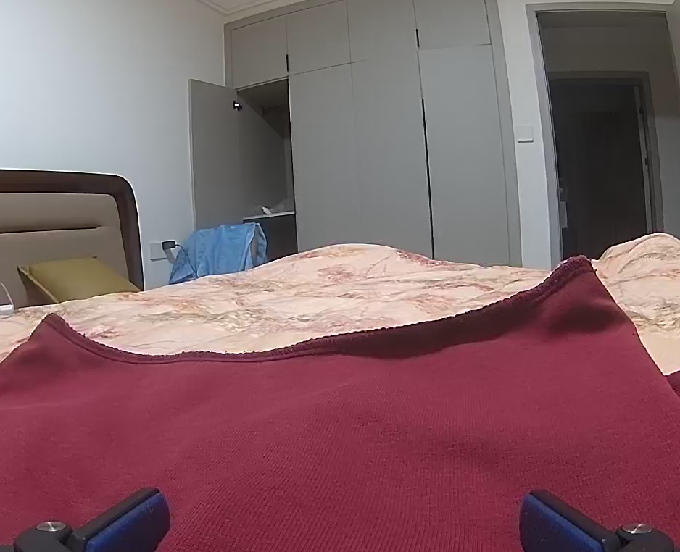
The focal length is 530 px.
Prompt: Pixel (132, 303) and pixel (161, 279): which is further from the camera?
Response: pixel (161, 279)

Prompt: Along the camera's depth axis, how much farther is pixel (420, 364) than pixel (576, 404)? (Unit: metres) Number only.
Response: 0.09

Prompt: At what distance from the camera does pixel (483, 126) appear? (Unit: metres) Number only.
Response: 2.94

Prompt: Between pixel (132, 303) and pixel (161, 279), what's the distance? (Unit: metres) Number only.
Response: 1.90

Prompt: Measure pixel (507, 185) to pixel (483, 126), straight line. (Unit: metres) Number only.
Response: 0.37

